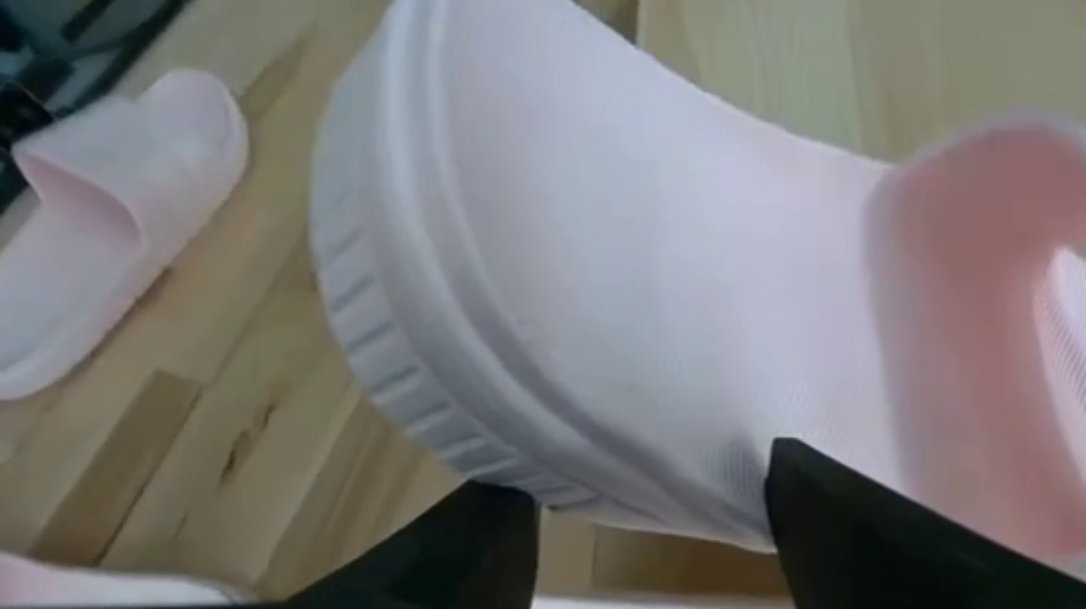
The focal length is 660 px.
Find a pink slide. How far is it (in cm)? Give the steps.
Location: (132, 168)
Edge pixels: (29, 183), (146, 288)
Span in the image = √((146 − 29)² + (288 − 183)²) = 157 px
True span ≈ 9.8 cm
Depth = focal length × true span / span in the image = 660 × 9.8 / 157 = 41.2 cm
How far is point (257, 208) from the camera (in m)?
0.436
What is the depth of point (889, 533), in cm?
7.3
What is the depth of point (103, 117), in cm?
40.8
